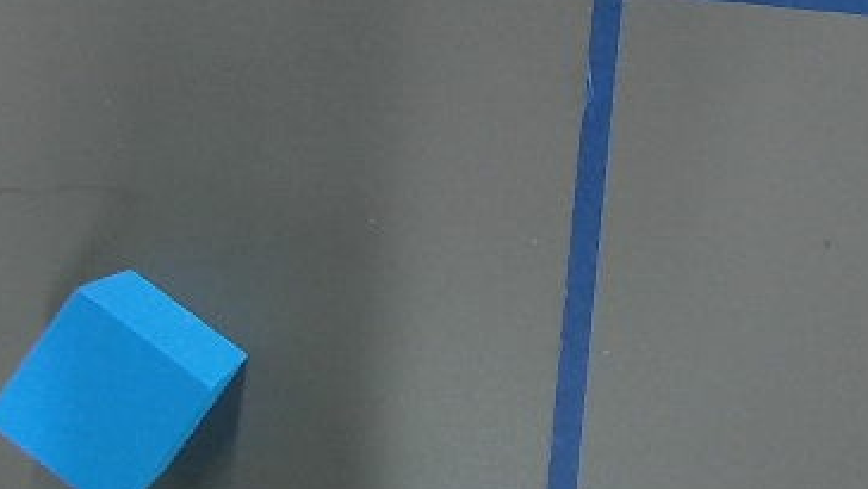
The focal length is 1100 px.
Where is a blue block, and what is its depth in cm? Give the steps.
Location: (127, 370)
Edges: (51, 472), (176, 303)
Size in the image = sqrt((176 - 51)**2 + (472 - 303)**2) = 210 px
Physical size ~ 6.4 cm
Distance from the camera = focal length * physical size / size in the image = 1100 * 6.4 / 210 = 33.5 cm
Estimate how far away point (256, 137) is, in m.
0.386
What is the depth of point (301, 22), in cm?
38.5
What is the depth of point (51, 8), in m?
0.385
